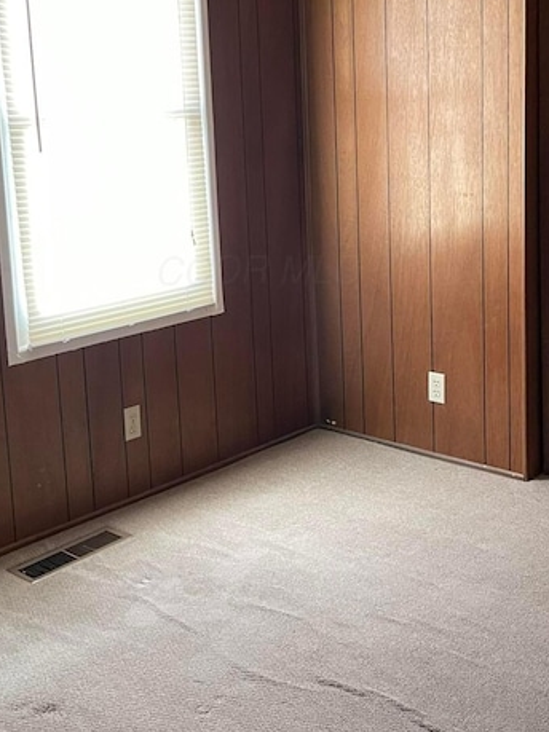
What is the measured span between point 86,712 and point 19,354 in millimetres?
1199

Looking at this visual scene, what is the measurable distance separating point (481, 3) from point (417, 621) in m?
2.08

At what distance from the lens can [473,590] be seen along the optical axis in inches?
117

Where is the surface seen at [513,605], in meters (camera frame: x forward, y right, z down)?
(2.89, 0.66, 0.66)

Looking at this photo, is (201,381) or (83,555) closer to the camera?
(83,555)

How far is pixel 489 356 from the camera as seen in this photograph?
375 cm

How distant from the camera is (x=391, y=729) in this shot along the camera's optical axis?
237 cm

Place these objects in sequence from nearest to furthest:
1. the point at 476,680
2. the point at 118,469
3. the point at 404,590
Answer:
the point at 476,680
the point at 404,590
the point at 118,469

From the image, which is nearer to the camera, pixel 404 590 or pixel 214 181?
pixel 404 590

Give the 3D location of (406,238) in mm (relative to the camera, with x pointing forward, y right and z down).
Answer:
(3886, 507, -492)

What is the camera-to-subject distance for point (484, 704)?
2452 millimetres

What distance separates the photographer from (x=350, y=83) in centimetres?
391

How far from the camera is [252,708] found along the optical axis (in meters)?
2.48

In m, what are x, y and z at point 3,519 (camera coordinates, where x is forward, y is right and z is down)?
(3.33, -0.87, 0.49)

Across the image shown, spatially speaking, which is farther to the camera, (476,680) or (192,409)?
(192,409)

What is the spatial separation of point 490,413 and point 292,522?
869 millimetres

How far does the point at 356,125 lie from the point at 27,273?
1.47 metres

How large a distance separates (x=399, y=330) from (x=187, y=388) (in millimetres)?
866

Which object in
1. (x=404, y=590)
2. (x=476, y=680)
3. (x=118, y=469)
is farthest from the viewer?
(x=118, y=469)

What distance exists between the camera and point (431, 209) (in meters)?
3.78

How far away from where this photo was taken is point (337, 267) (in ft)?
13.7

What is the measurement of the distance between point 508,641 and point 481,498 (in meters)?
0.96

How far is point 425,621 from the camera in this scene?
2828 mm
